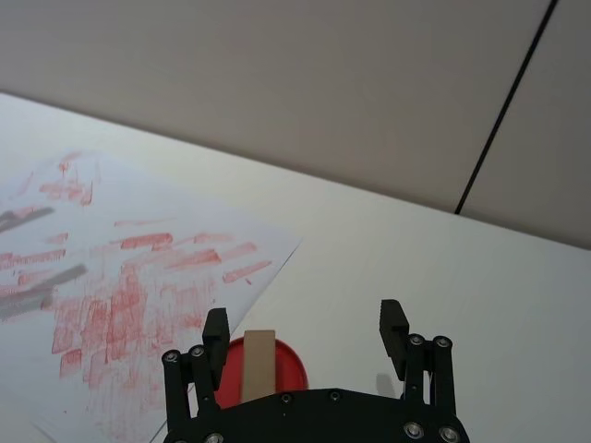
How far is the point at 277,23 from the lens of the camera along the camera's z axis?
1.029 ft

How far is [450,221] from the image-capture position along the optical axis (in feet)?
1.11

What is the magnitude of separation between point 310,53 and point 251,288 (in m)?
0.21

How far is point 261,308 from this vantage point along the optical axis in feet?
0.92

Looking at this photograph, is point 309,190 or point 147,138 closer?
point 309,190

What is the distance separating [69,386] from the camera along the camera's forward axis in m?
0.23

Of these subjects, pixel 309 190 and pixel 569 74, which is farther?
pixel 309 190

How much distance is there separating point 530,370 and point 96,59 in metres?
0.53

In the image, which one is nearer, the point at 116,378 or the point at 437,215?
the point at 116,378

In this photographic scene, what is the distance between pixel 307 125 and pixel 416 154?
4.32 inches

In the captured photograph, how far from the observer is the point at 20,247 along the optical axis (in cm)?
31.3

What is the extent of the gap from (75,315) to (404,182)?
306mm

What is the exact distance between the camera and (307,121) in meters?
0.36

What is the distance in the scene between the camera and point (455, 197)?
1.126 ft

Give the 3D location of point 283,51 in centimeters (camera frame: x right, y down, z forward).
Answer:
(-1.1, -15.4, 32.7)

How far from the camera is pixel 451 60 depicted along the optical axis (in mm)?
274

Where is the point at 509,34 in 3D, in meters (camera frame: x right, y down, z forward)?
(0.148, -0.130, 0.249)
